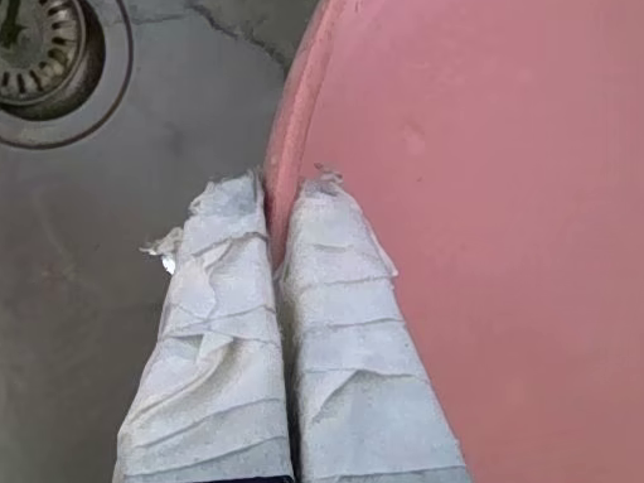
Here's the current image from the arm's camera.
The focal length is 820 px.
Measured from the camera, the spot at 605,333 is 21.2 centimeters away.
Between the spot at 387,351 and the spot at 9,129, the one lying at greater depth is the spot at 9,129.
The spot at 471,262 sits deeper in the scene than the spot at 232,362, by 9.3 centimeters.
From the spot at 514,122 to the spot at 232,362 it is 11.7 centimeters.
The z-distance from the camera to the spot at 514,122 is 19.1 centimeters.
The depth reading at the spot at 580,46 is 20.0 centimeters.
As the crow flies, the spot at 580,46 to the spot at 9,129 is 34.2 centimeters.
